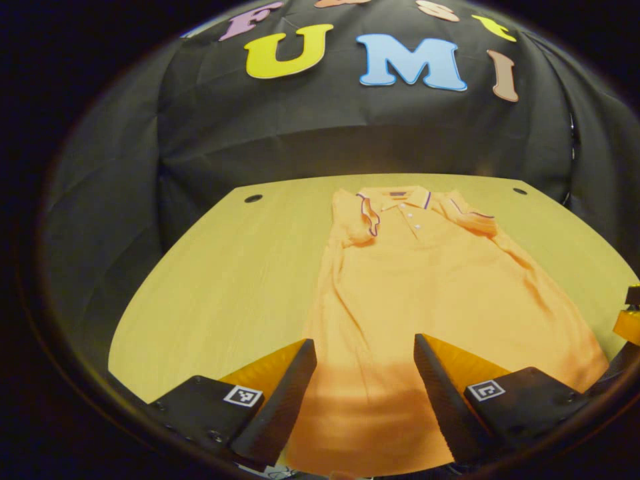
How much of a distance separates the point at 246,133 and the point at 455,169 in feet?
2.577

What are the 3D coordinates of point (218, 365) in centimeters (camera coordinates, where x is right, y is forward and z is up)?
(-12.8, 18.7, -15.9)

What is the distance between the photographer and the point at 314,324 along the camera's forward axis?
0.224 metres

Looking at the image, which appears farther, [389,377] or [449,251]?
[449,251]

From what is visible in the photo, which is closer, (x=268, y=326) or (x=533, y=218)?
(x=268, y=326)

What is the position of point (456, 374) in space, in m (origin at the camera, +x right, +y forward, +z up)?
(0.063, 0.069, -0.077)

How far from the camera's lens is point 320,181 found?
0.682 metres

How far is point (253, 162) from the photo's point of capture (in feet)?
2.410

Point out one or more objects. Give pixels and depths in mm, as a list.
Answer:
- collar [397,200]: 453 mm
- counter [221,280]: 320 mm
- orange shirt [427,293]: 227 mm
- sleeves [471,217]: 305 mm

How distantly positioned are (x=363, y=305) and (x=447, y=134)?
27.99 inches

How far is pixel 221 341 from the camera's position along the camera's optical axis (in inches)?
8.59

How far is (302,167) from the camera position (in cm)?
71.6

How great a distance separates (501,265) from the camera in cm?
22.9

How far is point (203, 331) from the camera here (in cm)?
23.3

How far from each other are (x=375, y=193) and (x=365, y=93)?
1.386ft

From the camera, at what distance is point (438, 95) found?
47.8 cm

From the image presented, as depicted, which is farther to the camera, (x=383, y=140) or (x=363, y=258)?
(x=383, y=140)

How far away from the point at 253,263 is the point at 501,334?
37.2 centimetres
